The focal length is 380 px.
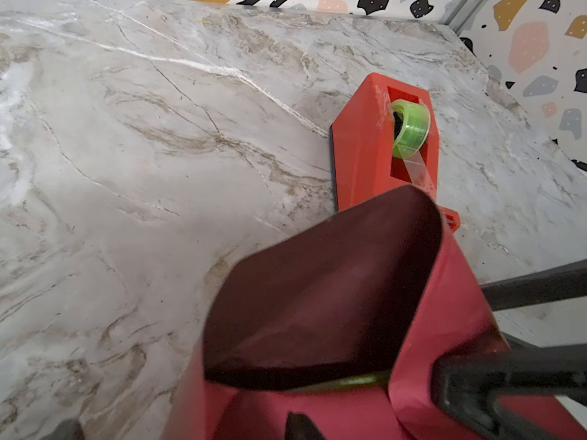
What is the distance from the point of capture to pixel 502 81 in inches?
27.84

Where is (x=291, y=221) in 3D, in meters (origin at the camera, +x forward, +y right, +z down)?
(0.323, -0.005, 0.002)

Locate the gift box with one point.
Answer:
(342, 384)

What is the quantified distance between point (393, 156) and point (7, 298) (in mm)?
293

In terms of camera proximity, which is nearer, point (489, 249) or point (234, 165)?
point (234, 165)

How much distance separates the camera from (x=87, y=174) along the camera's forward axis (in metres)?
0.256

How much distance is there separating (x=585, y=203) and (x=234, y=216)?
432 mm

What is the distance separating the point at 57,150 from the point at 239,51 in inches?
9.44

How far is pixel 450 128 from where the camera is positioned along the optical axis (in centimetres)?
51.4

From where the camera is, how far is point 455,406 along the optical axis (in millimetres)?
132

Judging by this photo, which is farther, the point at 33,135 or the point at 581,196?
the point at 581,196

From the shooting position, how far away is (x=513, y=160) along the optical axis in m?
0.529

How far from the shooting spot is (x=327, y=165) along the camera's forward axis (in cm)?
38.2

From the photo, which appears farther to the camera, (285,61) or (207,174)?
(285,61)

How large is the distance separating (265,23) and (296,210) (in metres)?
0.264

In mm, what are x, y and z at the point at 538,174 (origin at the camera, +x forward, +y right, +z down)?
(532, 264, -48)

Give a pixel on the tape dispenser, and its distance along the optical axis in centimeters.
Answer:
(386, 142), 32.6 centimeters

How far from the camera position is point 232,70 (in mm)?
401

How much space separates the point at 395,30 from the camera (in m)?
0.609
